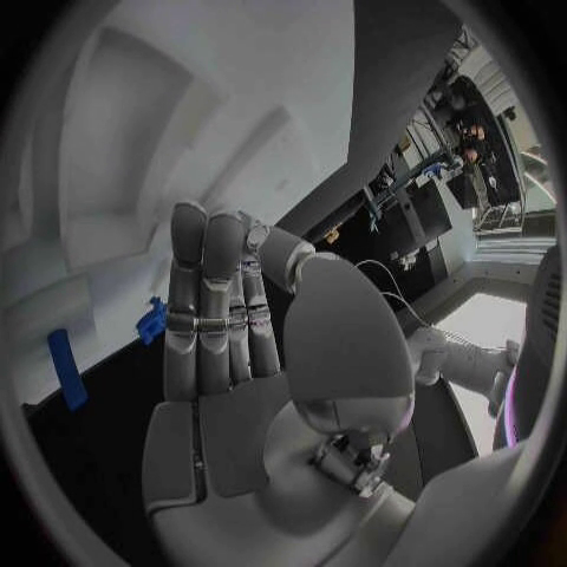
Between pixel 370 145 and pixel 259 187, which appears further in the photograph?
pixel 370 145

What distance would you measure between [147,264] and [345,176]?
317 millimetres

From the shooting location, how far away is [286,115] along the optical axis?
71 millimetres

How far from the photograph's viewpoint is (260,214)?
0.548ft

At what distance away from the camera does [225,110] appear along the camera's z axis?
5.0 cm

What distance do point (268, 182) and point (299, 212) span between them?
184mm

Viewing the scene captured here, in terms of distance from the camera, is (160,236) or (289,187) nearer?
(160,236)

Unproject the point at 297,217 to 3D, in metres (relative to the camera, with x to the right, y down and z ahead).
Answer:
(0.039, -0.109, 0.321)

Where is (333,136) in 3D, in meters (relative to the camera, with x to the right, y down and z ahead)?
(0.049, -0.105, 0.115)

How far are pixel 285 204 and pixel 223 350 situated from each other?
0.529 ft

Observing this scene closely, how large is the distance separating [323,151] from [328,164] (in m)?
0.041

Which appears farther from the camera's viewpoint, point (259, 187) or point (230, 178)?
point (259, 187)

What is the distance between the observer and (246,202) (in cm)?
12.5

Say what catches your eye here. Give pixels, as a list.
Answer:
- blue bar (66,367)

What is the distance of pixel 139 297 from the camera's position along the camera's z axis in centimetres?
12.3

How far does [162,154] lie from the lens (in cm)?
4.6

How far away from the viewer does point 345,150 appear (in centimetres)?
15.5

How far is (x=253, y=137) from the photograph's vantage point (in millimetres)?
72
